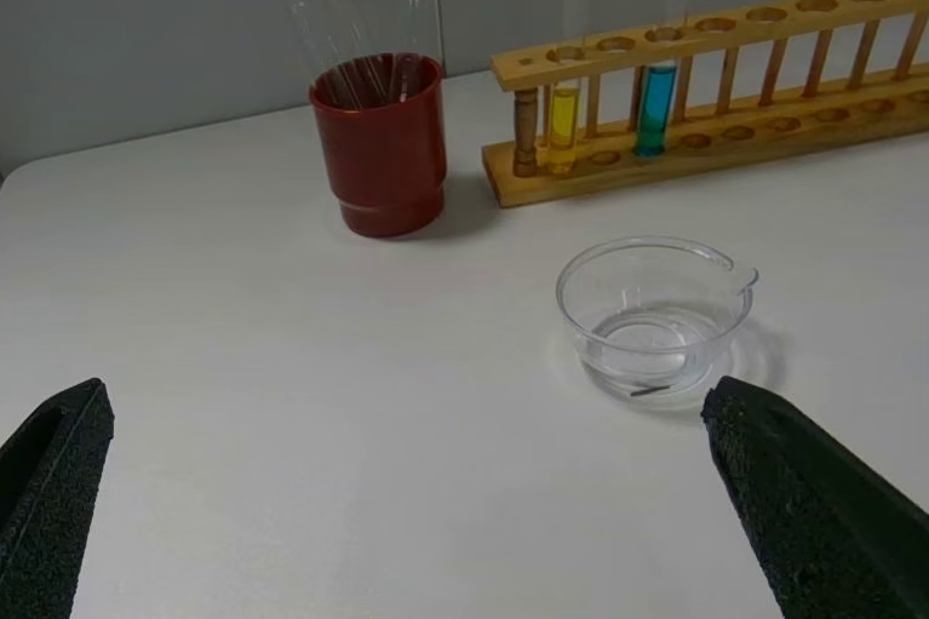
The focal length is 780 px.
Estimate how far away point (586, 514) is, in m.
0.337
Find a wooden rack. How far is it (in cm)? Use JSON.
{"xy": [781, 121], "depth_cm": 49.8}
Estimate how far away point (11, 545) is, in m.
0.087
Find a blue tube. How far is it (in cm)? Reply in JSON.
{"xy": [658, 73], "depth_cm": 46.1}
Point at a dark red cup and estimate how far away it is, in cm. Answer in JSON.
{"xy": [384, 143], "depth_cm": 46.0}
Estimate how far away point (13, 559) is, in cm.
8.6
